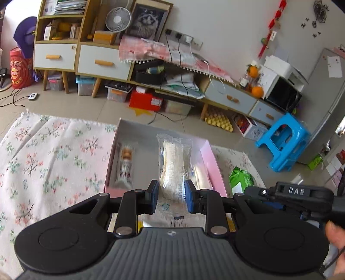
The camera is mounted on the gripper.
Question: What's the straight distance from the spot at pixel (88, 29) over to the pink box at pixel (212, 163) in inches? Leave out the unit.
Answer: 41.9

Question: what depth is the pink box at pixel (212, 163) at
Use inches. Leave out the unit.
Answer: 15.4

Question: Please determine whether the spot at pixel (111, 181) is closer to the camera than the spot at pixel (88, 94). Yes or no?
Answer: Yes.

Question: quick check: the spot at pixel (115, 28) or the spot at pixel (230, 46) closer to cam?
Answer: spot at pixel (115, 28)

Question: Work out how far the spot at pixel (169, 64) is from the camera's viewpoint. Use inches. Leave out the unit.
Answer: 38.6

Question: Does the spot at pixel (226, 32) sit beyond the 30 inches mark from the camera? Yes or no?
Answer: Yes.

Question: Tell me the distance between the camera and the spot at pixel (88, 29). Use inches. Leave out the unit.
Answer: 28.3

